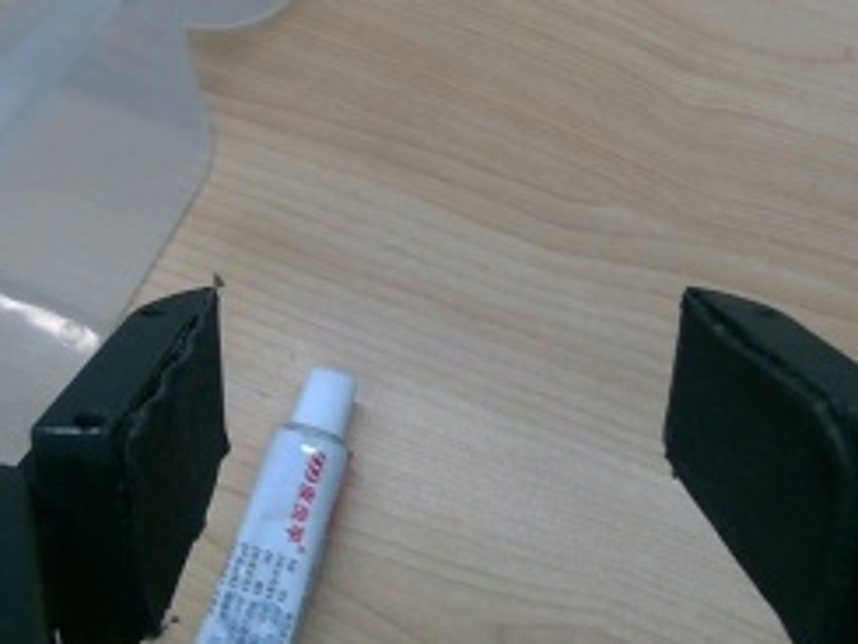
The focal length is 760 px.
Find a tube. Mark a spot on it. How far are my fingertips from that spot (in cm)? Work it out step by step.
Where the fingertips would meet: at (440, 348), depth ~ 11.2 cm
Tube: at (274, 554), depth ~ 17.8 cm
Ahead = object depth - fingertip depth = 17.8 - 11.2 = 6.6 cm
Right of the fingertips ~ -3.3 cm
Down from the fingertips ~ 5.3 cm
Straight-line distance = sqrt(ahead**2 + right**2 + down**2) = sqrt(6.6**2 + (-3.3)**2 + 5.3**2) = 9.1 cm
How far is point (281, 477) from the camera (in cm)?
18.3
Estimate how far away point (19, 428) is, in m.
0.20
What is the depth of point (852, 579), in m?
0.07
